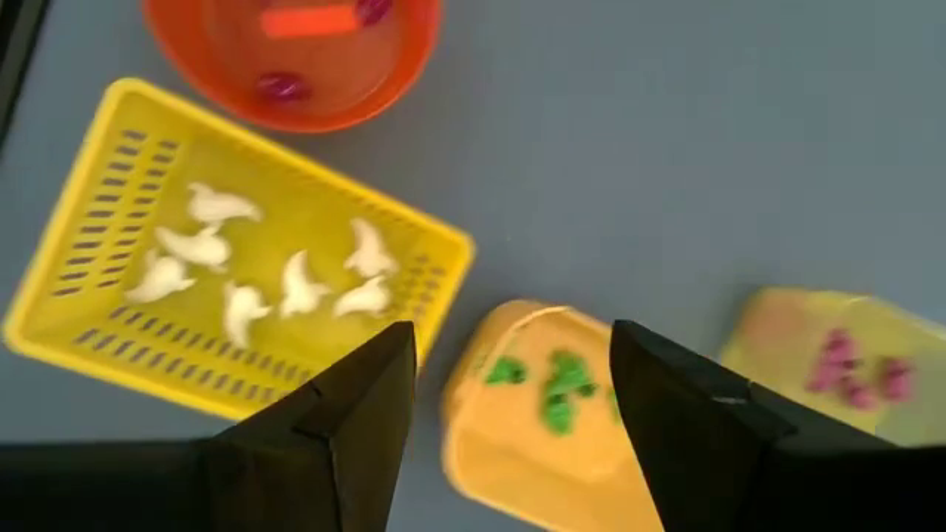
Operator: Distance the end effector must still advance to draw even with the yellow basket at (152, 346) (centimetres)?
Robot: approx. 9.1cm
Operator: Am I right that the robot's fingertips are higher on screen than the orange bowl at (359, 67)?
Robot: no
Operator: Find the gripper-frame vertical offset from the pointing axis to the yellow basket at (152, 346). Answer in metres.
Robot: 0.054m down
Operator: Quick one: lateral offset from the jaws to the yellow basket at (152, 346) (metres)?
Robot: 0.154m to the left
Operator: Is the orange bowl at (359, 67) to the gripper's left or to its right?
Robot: left
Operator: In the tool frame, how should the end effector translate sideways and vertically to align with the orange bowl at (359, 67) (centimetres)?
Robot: 6.8cm to the left / 6.5cm up
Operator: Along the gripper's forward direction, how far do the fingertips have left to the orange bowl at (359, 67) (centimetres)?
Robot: approx. 16.7cm
